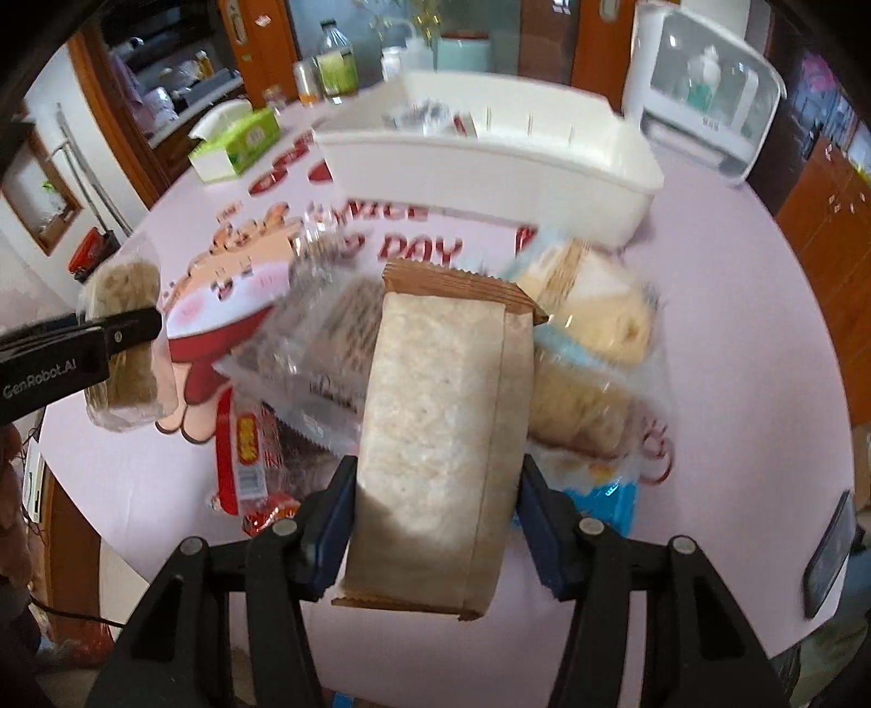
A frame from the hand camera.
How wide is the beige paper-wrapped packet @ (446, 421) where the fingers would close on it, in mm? About 53 millimeters, judging by the image.
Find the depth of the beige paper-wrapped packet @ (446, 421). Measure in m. 0.105 meters from the camera.
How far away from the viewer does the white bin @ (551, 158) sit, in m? About 0.205 meters.
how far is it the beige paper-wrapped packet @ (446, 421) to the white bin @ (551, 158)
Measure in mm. ~224 millimeters
